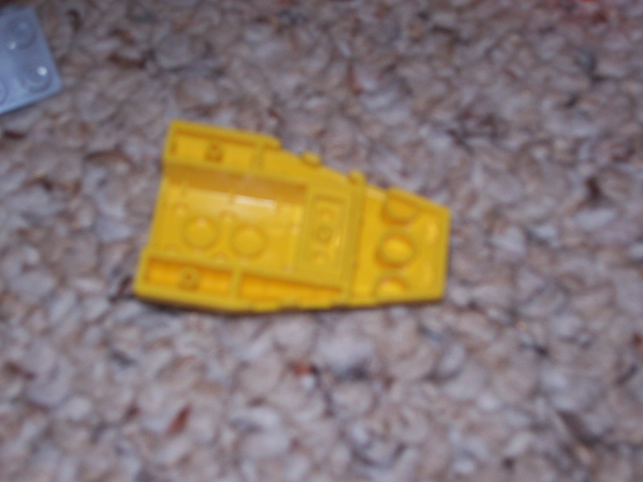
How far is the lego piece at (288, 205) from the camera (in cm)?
20.3
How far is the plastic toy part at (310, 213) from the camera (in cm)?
20.3
